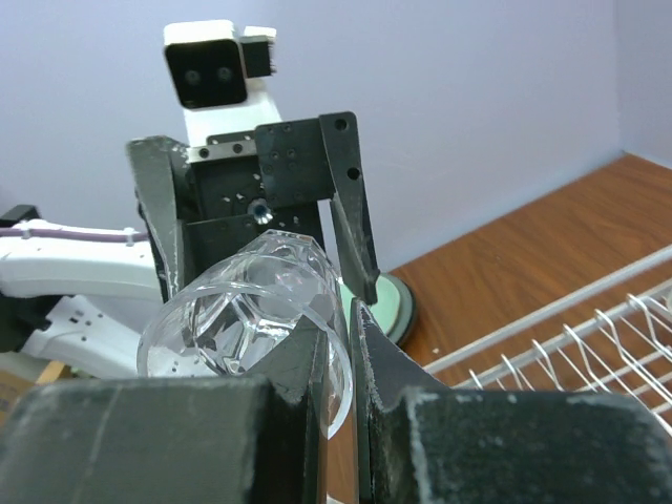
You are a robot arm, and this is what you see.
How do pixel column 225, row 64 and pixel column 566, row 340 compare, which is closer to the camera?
Pixel column 225, row 64

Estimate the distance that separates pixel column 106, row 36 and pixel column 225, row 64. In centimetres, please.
43.9 cm

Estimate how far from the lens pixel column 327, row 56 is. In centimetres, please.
61.9 cm

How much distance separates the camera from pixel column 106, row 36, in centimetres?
54.8 cm

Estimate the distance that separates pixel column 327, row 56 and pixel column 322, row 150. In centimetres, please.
44.3 cm

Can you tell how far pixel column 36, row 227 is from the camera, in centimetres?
38.0 cm

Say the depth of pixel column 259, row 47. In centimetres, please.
24.2 cm

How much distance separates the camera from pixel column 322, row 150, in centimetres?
24.7 cm

